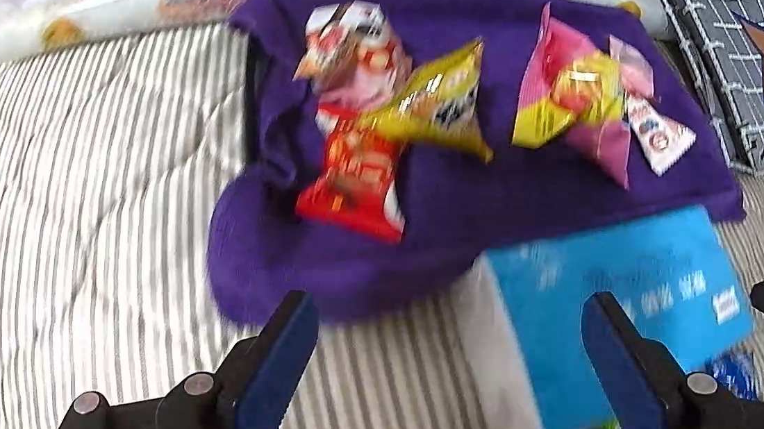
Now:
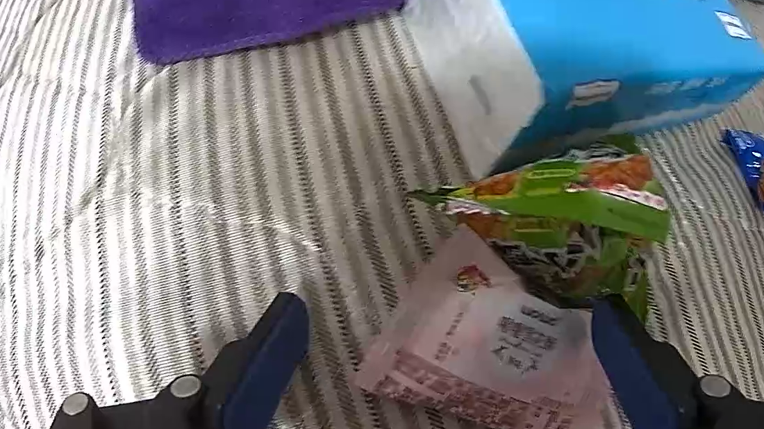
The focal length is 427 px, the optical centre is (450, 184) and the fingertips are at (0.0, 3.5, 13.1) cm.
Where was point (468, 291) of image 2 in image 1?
out of view
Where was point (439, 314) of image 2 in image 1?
out of view
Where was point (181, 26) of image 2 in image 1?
[257, 301]
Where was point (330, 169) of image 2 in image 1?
out of view
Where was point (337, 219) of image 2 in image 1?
out of view
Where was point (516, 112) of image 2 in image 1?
out of view
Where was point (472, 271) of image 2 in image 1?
out of view
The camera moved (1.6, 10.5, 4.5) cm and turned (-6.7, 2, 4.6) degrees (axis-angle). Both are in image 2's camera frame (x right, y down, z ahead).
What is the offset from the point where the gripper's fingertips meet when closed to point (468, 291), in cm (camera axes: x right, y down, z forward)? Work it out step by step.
In image 1: out of view, so can't triangulate
Estimated depth ≈ 11.5 cm
Right of the camera = (x - centre x) · depth / focal length = (468 - 450) · 11.5 / 427 = 0.5 cm
Down from the camera = (y - centre y) · depth / focal length = (291 - 184) · 11.5 / 427 = 2.9 cm
From the fingertips = (right, down, depth) - fingertips = (0.5, 2.9, 11.5) - (0.0, 3.5, 13.1) = (0.5, -0.6, -1.6) cm
Between the fingers? yes
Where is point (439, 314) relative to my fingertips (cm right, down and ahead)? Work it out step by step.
In image 1: out of view, so can't triangulate
Estimated depth ≈ 11.3 cm
Right of the camera ≈ -0.3 cm
Down from the camera ≈ 3.6 cm
From the fingertips = (right, down, depth) - fingertips = (-0.3, 3.6, 11.3) - (0.0, 3.5, 13.1) = (-0.3, 0.1, -1.8) cm
Between the fingers? yes
